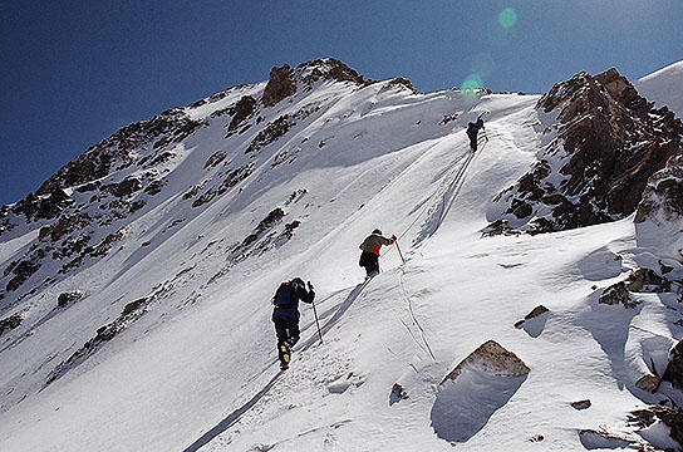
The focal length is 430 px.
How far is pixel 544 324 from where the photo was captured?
565 cm

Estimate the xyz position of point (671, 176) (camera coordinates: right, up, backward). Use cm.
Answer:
(545, 82, -689)

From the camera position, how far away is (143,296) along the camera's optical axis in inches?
1149

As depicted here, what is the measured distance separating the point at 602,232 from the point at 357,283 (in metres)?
7.22

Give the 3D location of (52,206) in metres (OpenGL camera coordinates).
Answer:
(-42.94, 2.86, -65.73)

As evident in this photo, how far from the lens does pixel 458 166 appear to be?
1760cm

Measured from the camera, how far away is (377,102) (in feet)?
140

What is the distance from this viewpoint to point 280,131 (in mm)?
49856

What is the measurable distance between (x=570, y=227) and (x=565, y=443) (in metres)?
7.51

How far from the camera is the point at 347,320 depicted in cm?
923

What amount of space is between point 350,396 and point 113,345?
22.4 m

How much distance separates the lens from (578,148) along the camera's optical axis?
12.2 m

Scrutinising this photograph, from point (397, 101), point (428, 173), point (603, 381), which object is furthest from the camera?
point (397, 101)

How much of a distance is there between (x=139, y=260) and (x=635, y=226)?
1578 inches

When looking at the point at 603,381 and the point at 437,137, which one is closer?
the point at 603,381

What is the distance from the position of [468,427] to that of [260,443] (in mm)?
2997

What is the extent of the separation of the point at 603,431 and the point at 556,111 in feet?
50.5

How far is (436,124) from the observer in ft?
104

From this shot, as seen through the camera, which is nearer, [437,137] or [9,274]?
[437,137]

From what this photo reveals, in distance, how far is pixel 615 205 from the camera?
9.83 meters

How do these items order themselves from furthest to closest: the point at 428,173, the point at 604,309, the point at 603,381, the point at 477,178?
the point at 428,173
the point at 477,178
the point at 604,309
the point at 603,381

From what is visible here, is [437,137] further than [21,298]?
No

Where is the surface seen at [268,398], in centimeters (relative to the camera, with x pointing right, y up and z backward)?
(-132, -312, -773)
